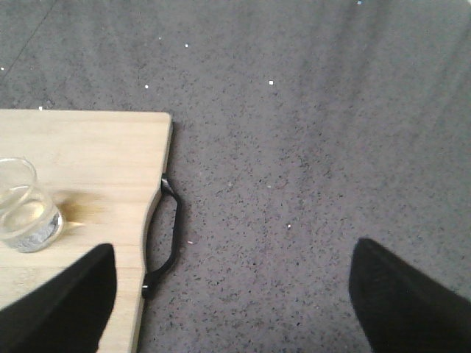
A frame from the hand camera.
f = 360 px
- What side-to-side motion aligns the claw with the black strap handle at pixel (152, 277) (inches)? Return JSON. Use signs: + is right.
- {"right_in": -2.5}
